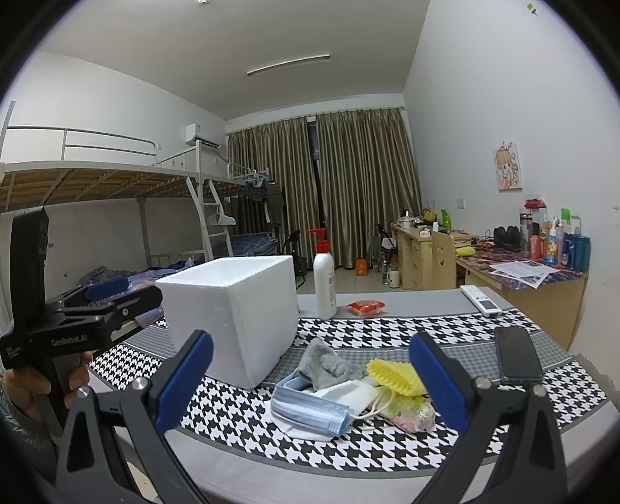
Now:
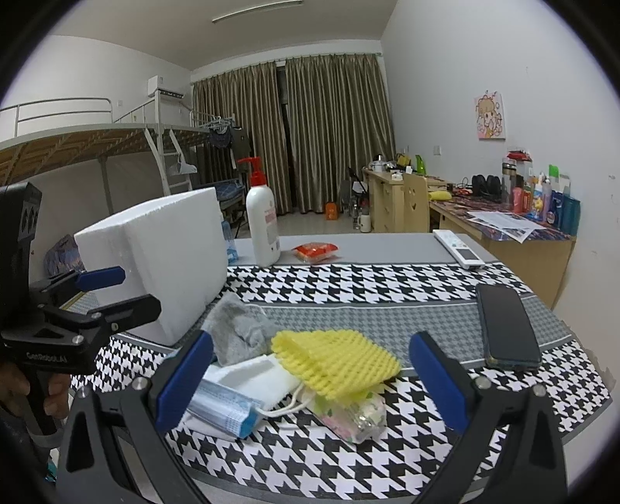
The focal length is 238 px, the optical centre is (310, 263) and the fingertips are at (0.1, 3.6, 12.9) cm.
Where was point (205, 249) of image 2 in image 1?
[284, 306]
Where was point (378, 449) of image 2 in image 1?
[431, 437]
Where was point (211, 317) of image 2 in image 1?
[308, 355]
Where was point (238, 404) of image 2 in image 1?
[337, 412]
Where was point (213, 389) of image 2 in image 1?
[318, 402]
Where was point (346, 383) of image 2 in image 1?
[416, 385]
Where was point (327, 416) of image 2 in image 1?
[397, 416]
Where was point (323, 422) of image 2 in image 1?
[393, 422]
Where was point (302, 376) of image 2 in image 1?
[388, 384]
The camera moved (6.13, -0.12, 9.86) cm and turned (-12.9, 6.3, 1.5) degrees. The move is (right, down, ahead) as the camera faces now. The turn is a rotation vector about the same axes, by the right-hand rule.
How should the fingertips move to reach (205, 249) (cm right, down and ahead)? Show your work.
Match in image 1: (284, 306)
Lens distortion: too large to triangulate
Depth by eye ~ 31.6 cm
Right of the camera ~ -14.9 cm
Down from the camera ~ -2.1 cm
Offset = (right, down, depth) - fingertips = (-14.9, -2.1, 31.6) - (0.1, 3.6, 12.9) = (-15.0, -5.7, 18.7) cm
Between the fingers? no
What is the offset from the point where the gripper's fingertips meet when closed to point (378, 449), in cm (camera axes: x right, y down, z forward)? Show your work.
Match in image 1: (431, 437)
Lens distortion: too large to triangulate
Depth by eye ~ 13.2 cm
Right of the camera ~ 5.1 cm
Down from the camera ~ 13.9 cm
Offset = (right, down, depth) - fingertips = (5.1, 13.9, 13.2) - (0.1, 3.6, 12.9) = (5.0, 10.3, 0.3) cm
Between the fingers? no
